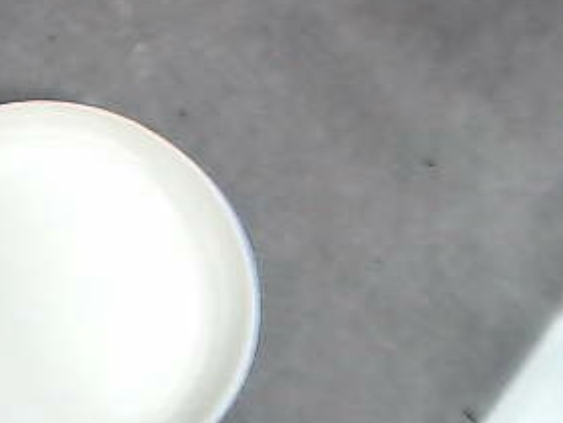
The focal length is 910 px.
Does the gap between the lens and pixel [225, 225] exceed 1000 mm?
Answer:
nope
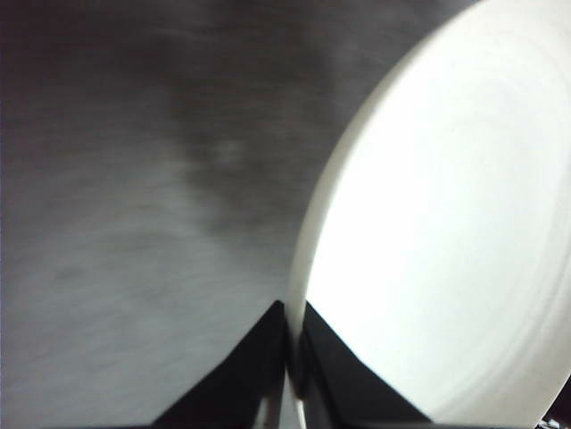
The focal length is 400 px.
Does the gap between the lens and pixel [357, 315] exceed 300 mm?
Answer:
nope
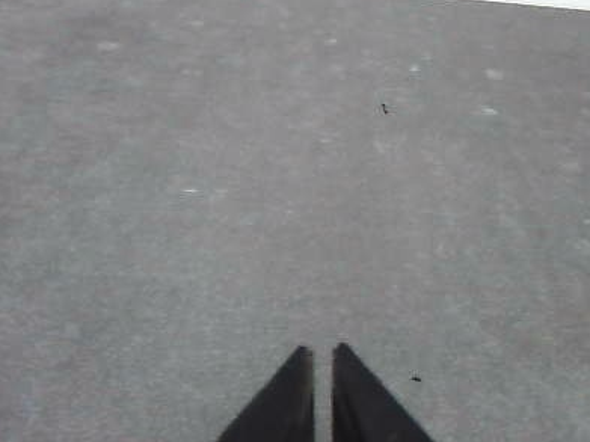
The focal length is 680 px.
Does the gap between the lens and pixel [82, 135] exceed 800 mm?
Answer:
nope
